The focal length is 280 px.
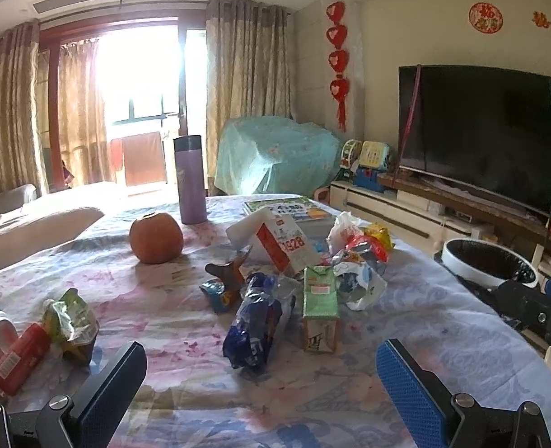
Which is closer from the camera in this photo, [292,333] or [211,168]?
[292,333]

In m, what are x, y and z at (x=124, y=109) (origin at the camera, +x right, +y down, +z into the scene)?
(-1.955, -1.599, 3.108)

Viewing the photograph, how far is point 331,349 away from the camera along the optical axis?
0.831ft

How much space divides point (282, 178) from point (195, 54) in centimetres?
166.9

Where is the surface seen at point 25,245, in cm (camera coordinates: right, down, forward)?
(-149.0, 6.3, 116.7)

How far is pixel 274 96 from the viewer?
2739mm

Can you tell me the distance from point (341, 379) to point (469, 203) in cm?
142.7

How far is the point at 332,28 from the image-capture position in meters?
1.952

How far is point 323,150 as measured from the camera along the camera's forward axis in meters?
2.126

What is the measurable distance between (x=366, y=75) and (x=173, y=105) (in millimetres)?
2485

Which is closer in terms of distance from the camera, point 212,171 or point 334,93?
point 334,93

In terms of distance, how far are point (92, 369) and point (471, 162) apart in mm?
1774

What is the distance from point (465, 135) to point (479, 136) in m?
0.096

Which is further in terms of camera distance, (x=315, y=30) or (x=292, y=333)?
(x=315, y=30)

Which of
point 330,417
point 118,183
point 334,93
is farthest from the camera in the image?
point 118,183

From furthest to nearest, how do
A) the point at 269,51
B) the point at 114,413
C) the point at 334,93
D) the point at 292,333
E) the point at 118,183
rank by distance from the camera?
the point at 118,183 → the point at 269,51 → the point at 334,93 → the point at 292,333 → the point at 114,413

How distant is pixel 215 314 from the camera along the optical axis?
313 mm

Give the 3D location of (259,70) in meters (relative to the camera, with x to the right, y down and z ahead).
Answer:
(-0.141, -1.581, 2.559)

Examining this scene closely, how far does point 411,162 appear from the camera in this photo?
1668 millimetres

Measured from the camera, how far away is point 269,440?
0.528ft

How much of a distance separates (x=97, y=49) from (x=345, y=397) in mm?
3885

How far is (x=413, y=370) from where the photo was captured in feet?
0.247

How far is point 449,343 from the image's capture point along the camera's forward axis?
27.0 centimetres
